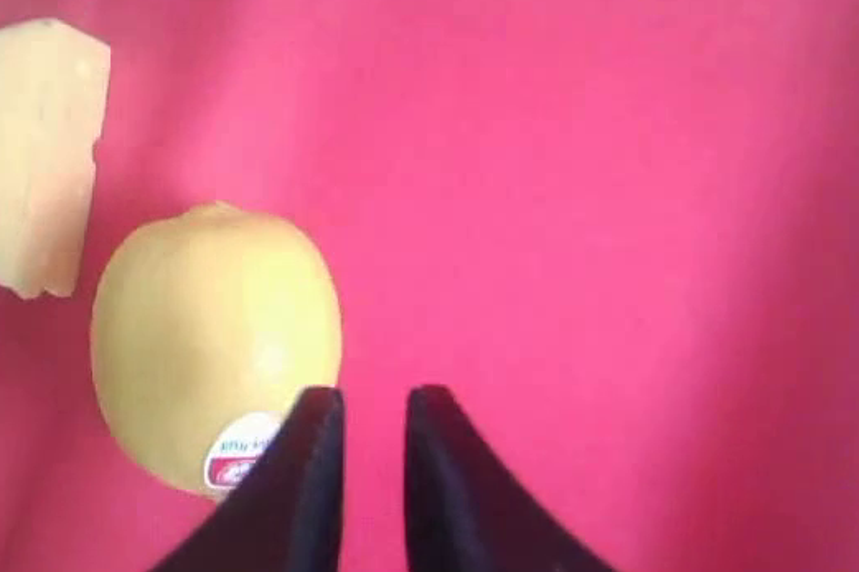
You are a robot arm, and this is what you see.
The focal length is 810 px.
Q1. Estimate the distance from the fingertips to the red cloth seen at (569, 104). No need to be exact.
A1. about 12 cm

